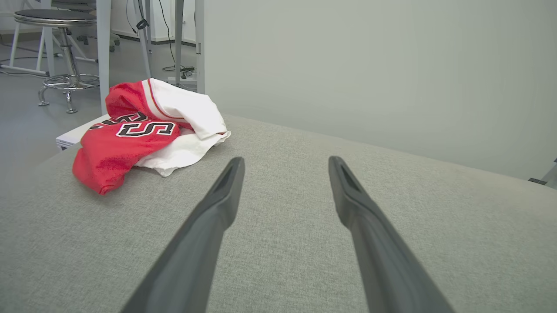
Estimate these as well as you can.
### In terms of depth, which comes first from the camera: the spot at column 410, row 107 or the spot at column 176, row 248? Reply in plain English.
Weighing the spot at column 410, row 107 against the spot at column 176, row 248 for camera distance, the nearer is the spot at column 176, row 248.

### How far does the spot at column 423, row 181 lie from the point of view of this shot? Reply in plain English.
The distance from the camera to the spot at column 423, row 181 comes out to 0.365 meters.

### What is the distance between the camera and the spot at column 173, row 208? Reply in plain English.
The z-distance from the camera to the spot at column 173, row 208 is 0.242 meters.

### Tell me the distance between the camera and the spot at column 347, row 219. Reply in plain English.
The image puts the spot at column 347, row 219 at a depth of 0.080 meters.

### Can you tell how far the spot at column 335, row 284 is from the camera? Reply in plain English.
The estimated depth of the spot at column 335, row 284 from the camera is 0.200 meters.

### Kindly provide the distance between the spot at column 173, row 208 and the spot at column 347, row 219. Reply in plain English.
The distance of the spot at column 173, row 208 from the spot at column 347, row 219 is about 0.223 meters.

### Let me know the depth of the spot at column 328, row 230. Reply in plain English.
The depth of the spot at column 328, row 230 is 0.248 meters.

